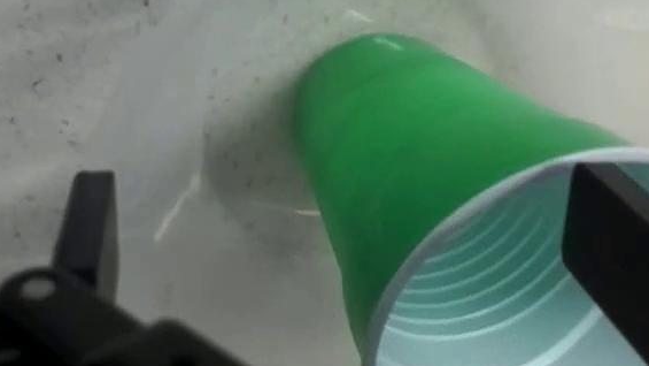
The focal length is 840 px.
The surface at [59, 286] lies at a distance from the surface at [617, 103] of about 25.1 cm.
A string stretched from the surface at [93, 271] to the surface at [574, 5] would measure 22.0 cm.
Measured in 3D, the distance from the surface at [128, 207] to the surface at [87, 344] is 18.6 cm.
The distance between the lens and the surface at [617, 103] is 31.9 cm.
